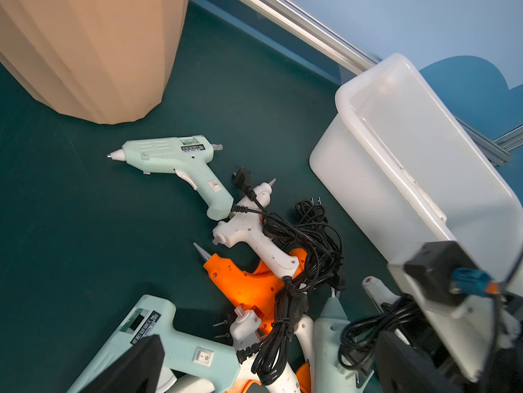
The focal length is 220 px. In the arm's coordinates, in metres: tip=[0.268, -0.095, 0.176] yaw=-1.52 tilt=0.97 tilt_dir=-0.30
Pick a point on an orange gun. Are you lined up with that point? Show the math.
Orange gun: at (243, 282)
Where the gripper would land if lowered straight down: (200, 326)
Error right in the image ≈ 0.036 m
Error up in the image ≈ 0.039 m
Image right, in the arm's axes = (cos(yaw), sin(yaw)) = (cos(-1.52), sin(-1.52)) = (0.051, -0.999)
Image up, in the arm's axes = (-sin(yaw), cos(yaw)) = (0.999, 0.051)
Move = error right · image right + error up · image up = 0.036 · (0.051, -0.999) + 0.039 · (0.999, 0.051) = (0.041, -0.034) m
Target = tip + move = (0.268, -0.095) + (0.041, -0.034) = (0.309, -0.129) m
Length of the move = √(0.041² + (-0.034)²) = 0.053 m
Lined up (within 0.02 m)? 0.053 ≥ 0.02, so no
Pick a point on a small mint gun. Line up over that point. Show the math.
Small mint gun: at (171, 156)
Where the gripper would land if lowered straight down: (200, 326)
Error right in the image ≈ -0.057 m
Error up in the image ≈ 0.161 m
Image right, in the arm's axes = (cos(yaw), sin(yaw)) = (cos(-1.52), sin(-1.52)) = (0.051, -0.999)
Image up, in the arm's axes = (-sin(yaw), cos(yaw)) = (0.999, 0.051)
Move = error right · image right + error up · image up = -0.057 · (0.051, -0.999) + 0.161 · (0.999, 0.051) = (0.158, 0.065) m
Target = tip + move = (0.268, -0.095) + (0.158, 0.065) = (0.426, -0.030) m
Length of the move = √(0.158² + 0.065²) = 0.171 m
Lined up before the move (within 0.02 m)? 0.171 ≥ 0.02, so no
